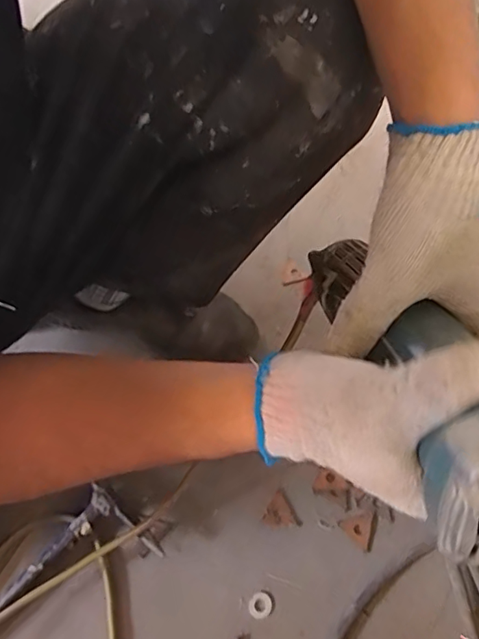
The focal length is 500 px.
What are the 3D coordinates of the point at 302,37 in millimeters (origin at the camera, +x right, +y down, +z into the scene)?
(33, -137, 248)

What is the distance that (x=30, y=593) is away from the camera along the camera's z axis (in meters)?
0.504

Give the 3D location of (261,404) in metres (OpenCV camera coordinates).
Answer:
(0.012, 0.041, 0.235)

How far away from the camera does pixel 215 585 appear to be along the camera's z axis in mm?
513

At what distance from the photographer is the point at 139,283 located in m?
0.499

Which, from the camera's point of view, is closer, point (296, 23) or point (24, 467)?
point (296, 23)

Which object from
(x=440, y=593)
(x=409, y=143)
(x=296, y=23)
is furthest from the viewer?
(x=440, y=593)

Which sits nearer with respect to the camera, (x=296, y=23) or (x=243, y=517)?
(x=296, y=23)

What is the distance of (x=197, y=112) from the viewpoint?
276 millimetres

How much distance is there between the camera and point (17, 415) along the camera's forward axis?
0.911 ft

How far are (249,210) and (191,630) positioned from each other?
16.66 inches

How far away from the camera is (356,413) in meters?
0.200

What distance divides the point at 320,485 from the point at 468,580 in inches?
7.03

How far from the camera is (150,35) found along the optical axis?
279 mm

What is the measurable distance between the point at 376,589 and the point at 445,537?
37.5 centimetres

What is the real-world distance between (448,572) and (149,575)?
31.2 cm

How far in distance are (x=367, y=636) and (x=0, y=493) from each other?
1.280 ft

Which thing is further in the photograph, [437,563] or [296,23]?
[437,563]

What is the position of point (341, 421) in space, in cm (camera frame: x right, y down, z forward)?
(4.4, 4.4, 20.6)

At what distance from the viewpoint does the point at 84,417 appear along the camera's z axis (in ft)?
0.885

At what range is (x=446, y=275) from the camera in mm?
229

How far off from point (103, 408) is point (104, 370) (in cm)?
2.7

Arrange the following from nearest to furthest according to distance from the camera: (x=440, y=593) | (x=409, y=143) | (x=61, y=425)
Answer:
(x=409, y=143) < (x=61, y=425) < (x=440, y=593)
